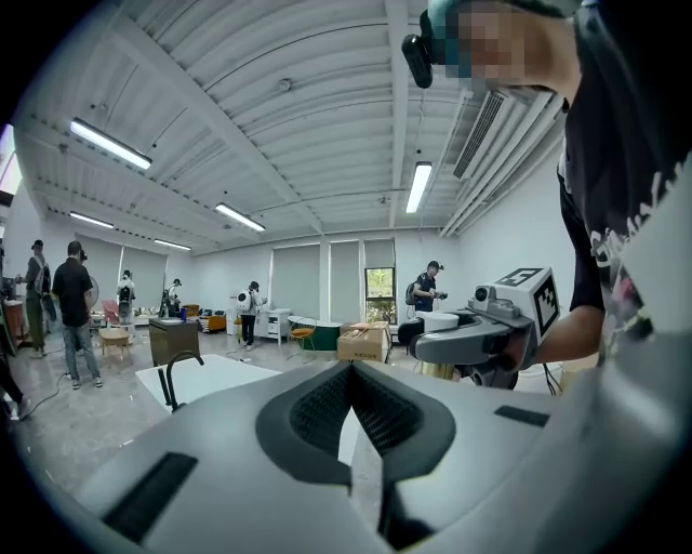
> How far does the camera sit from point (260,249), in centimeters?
475.0
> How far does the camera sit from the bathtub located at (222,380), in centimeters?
109.7
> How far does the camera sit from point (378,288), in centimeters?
415.1
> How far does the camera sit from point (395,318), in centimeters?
396.8
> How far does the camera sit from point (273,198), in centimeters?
283.0
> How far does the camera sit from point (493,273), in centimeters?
237.3
